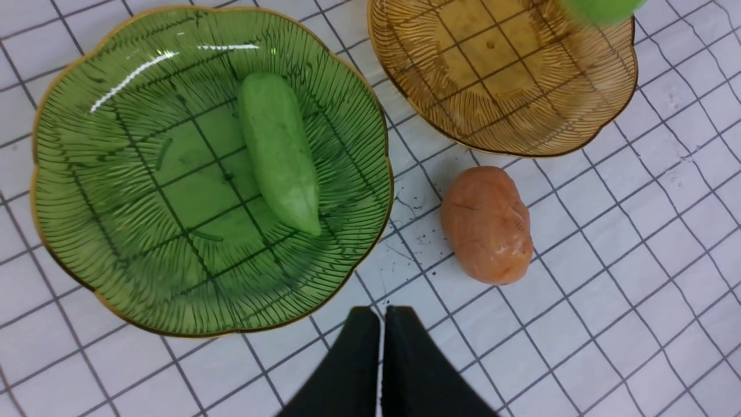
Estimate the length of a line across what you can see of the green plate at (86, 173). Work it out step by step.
Physical span: about 24.5 cm
Edges: (33, 171), (391, 171)
Apparent span = 391 - 33 = 358 px
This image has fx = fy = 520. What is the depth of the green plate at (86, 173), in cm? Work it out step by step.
Depth = focal length * physical span / apparent span = 520 * 24.5 / 358 = 35.6 cm
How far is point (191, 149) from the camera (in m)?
0.407
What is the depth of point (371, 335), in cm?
10.0
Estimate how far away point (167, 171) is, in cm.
39.9
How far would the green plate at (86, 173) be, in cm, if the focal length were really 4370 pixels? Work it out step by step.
Depth = focal length * physical span / apparent span = 4370 * 24.5 / 358 = 299.1 cm
